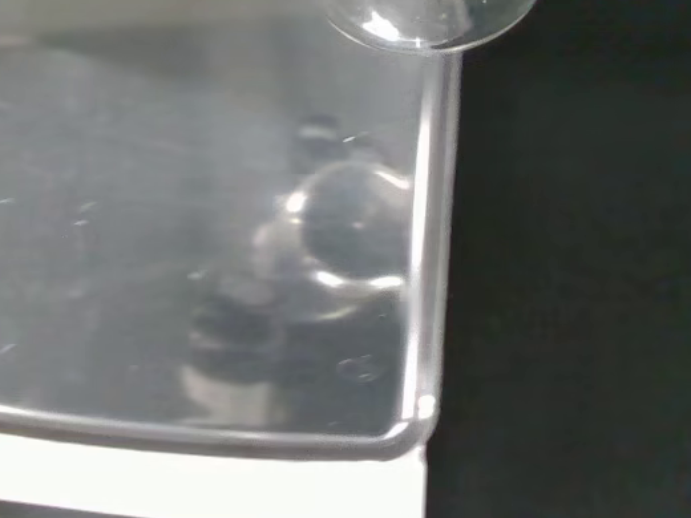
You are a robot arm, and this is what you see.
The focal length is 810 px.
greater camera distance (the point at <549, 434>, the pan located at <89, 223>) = the point at <549, 434>
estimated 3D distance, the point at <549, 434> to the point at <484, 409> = 1 inch
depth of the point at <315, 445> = 8 inches
